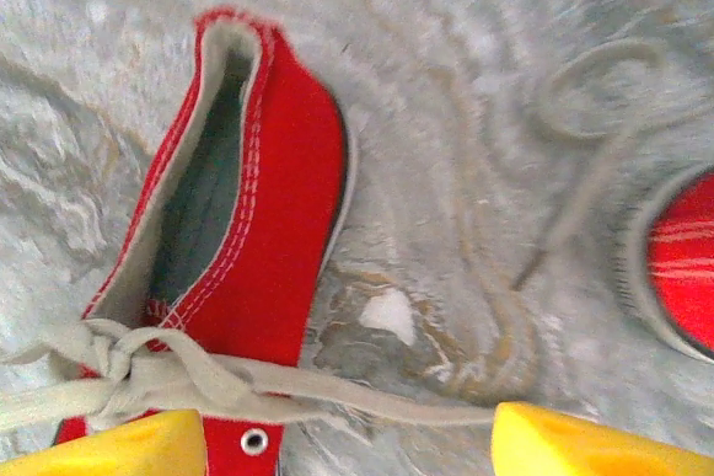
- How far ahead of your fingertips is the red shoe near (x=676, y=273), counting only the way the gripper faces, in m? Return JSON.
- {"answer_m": 0.042}
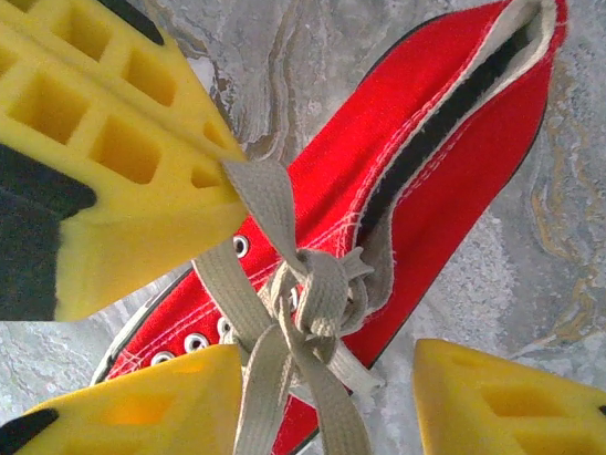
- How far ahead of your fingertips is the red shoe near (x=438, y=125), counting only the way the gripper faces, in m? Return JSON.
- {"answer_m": 0.055}
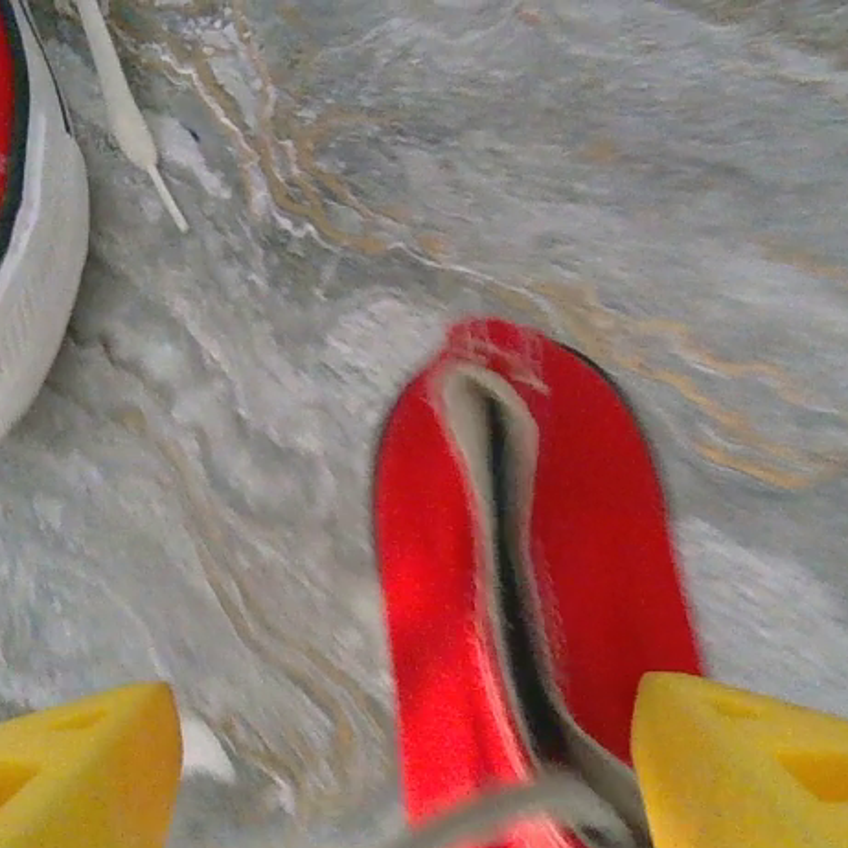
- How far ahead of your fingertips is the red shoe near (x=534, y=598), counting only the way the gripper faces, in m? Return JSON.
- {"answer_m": 0.036}
